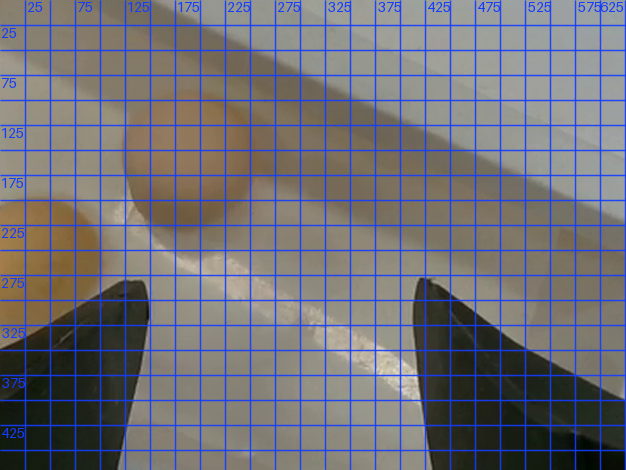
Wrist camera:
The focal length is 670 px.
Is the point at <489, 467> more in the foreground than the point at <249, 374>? Yes.
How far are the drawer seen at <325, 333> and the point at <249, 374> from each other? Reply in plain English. Approximately 3.0 cm.
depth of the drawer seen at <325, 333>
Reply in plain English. About 23.8 cm from the camera.
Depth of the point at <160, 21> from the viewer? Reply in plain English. Roughly 16.7 cm from the viewpoint.
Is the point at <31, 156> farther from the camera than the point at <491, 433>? Yes.
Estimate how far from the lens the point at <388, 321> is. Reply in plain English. About 24.2 cm from the camera.
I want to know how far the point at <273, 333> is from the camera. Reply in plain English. 23.5 cm from the camera.
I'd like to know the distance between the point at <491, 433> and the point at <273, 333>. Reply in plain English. Around 14.9 cm.
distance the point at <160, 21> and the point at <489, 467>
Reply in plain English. It comes to 13.0 cm.
